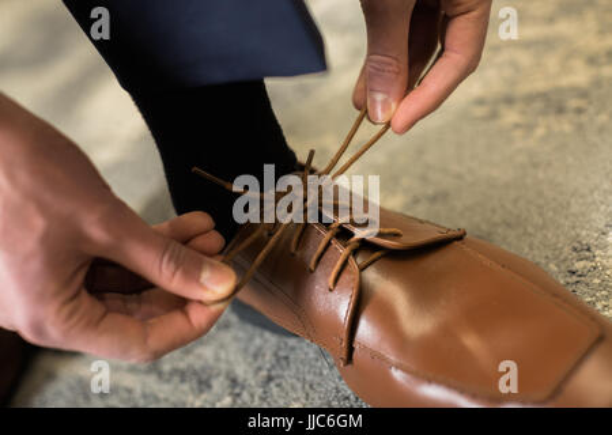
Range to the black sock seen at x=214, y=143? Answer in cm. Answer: Depth: 49.9 cm.
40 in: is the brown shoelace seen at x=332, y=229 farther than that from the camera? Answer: No
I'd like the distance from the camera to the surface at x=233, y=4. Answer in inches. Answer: It's about 16.1 in away.
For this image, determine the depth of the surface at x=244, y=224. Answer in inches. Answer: 19.2 in, roughly.
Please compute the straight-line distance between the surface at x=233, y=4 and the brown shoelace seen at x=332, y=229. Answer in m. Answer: Estimated: 0.126 m.
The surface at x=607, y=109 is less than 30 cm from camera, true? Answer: No
